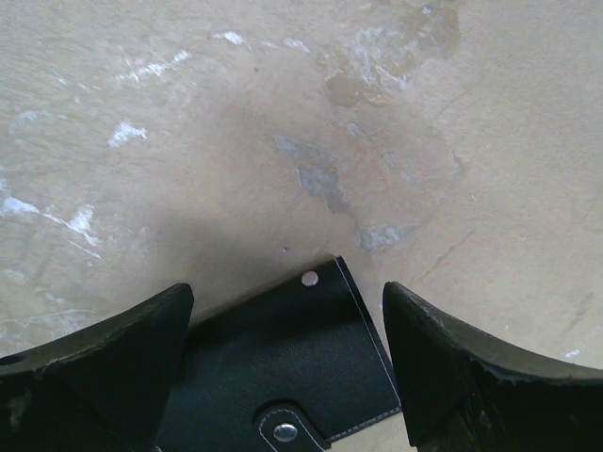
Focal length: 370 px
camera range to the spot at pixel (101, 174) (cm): 13.4
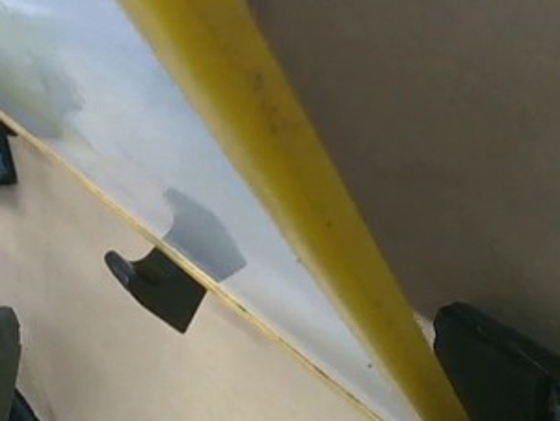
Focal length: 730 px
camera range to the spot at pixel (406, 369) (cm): 8.4
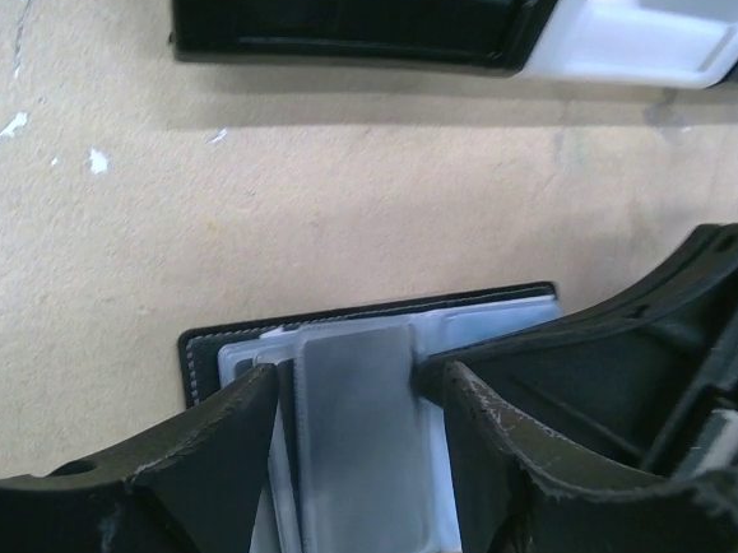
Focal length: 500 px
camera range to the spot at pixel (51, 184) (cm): 14.5
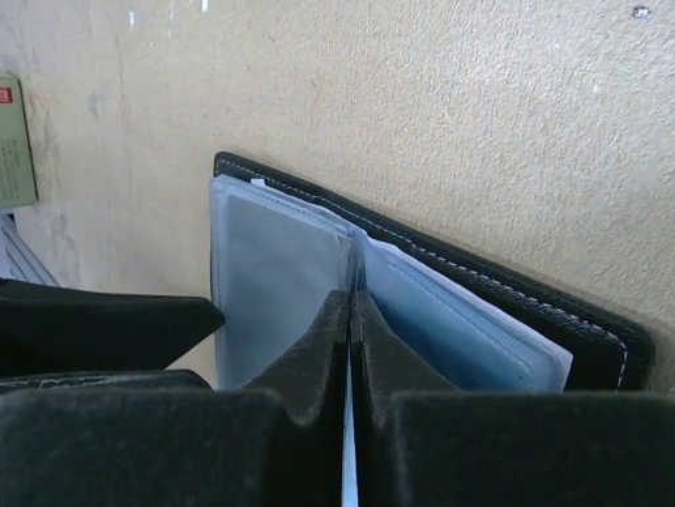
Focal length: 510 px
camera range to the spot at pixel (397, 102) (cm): 12.8
